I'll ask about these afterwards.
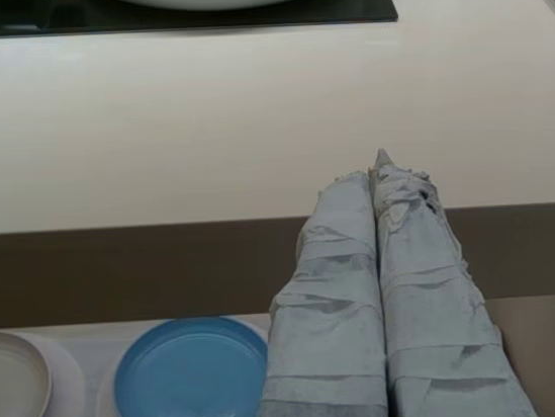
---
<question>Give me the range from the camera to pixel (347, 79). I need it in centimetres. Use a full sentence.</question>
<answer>Along the camera's viewing axis, pixel (347, 79) is 51.8 cm out.</answer>
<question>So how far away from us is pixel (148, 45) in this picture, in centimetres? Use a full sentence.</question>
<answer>Pixel (148, 45) sits 57.7 cm from the camera.</answer>
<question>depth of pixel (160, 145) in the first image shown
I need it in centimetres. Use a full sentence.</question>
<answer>The camera is separated from pixel (160, 145) in the first image shown by 45.8 cm.</answer>
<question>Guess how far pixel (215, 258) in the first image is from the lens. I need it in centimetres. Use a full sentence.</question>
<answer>The camera sees pixel (215, 258) in the first image at a depth of 41.3 cm.</answer>
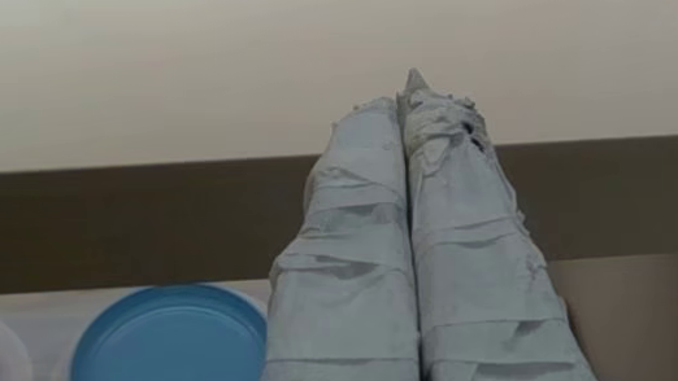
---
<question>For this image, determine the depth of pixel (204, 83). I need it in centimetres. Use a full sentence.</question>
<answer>Seen from the camera, pixel (204, 83) lies at a depth of 43.9 cm.</answer>
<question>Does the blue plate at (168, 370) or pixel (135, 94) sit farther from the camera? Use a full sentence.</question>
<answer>For the blue plate at (168, 370) versus pixel (135, 94), the deeper object is the blue plate at (168, 370).</answer>
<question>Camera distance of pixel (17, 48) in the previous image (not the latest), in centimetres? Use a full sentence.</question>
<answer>In camera coordinates, pixel (17, 48) in the previous image (not the latest) has a depth of 58.2 cm.</answer>
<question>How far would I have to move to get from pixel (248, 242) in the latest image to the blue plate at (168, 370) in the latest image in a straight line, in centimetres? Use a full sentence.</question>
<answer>As the crow flies, pixel (248, 242) in the latest image to the blue plate at (168, 370) in the latest image is 39.9 cm.</answer>
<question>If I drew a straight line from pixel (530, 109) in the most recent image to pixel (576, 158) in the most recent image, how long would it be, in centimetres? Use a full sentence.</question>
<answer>A string stretched from pixel (530, 109) in the most recent image to pixel (576, 158) in the most recent image would measure 3.4 cm.</answer>
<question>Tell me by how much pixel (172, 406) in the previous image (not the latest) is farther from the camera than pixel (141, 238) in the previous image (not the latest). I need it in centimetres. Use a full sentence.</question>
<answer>Relative to pixel (141, 238) in the previous image (not the latest), pixel (172, 406) in the previous image (not the latest) is further back by 36.5 cm.</answer>
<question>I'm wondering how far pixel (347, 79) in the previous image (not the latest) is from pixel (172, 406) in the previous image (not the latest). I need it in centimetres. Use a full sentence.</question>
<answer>Pixel (172, 406) in the previous image (not the latest) and pixel (347, 79) in the previous image (not the latest) sit about 45.3 cm from each other.</answer>
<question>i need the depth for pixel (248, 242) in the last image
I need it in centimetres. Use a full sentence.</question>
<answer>Pixel (248, 242) in the last image has a depth from the camera of 43.4 cm.</answer>
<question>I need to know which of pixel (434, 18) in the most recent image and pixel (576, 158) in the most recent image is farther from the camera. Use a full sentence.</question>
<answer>Checking pixel (434, 18) in the most recent image against pixel (576, 158) in the most recent image, the farther from the camera turns out to be pixel (434, 18) in the most recent image.</answer>
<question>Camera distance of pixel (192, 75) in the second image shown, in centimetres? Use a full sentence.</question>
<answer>Pixel (192, 75) in the second image shown lies at roughly 44.3 cm from the camera.</answer>
